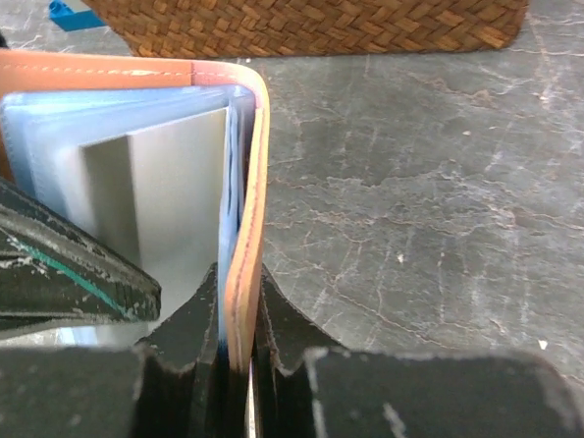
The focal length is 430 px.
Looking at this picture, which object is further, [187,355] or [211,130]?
[211,130]

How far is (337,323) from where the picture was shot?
9.13 inches

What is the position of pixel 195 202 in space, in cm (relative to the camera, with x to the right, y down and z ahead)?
(-2.8, -0.5, 11.9)

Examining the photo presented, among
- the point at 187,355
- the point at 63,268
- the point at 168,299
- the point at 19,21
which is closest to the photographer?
the point at 187,355

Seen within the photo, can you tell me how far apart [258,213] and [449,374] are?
0.198 feet

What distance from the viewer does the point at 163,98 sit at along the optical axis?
109mm

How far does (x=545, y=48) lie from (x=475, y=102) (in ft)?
0.138

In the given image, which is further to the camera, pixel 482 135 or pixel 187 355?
pixel 482 135

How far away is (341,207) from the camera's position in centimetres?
24.6

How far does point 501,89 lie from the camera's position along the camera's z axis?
0.776 ft

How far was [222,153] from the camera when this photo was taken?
0.115 meters

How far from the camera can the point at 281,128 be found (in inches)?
10.63

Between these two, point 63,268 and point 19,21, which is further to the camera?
point 19,21

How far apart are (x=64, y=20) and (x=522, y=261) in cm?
37.4

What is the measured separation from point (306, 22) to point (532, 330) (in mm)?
193

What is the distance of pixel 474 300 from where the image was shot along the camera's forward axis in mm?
216

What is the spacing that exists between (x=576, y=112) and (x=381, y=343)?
14.9 centimetres

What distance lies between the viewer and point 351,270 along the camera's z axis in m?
0.236

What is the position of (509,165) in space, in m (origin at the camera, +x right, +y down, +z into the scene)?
(0.109, -0.027, 0.227)

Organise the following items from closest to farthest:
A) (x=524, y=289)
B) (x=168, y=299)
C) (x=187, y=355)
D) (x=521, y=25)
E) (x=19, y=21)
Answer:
1. (x=187, y=355)
2. (x=168, y=299)
3. (x=524, y=289)
4. (x=521, y=25)
5. (x=19, y=21)

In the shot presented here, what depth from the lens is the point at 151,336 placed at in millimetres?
81

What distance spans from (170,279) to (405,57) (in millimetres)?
200

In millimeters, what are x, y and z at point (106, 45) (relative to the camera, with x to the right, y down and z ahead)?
(-152, -142, 333)
